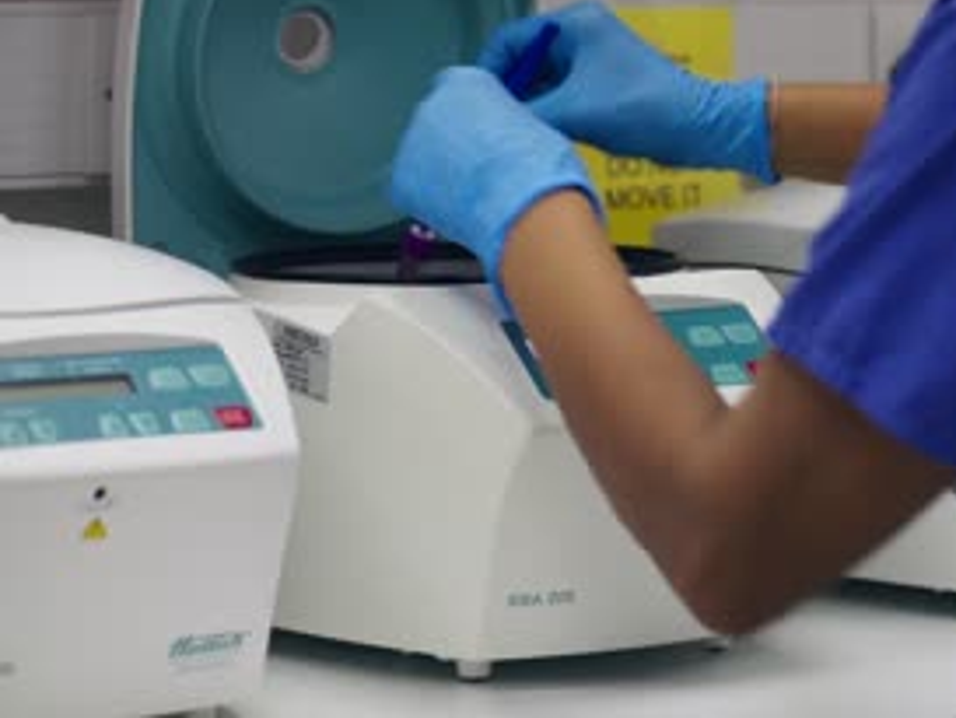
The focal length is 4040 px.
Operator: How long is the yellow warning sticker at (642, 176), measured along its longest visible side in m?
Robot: 0.17 m.
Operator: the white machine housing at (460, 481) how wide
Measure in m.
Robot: 0.31 m.
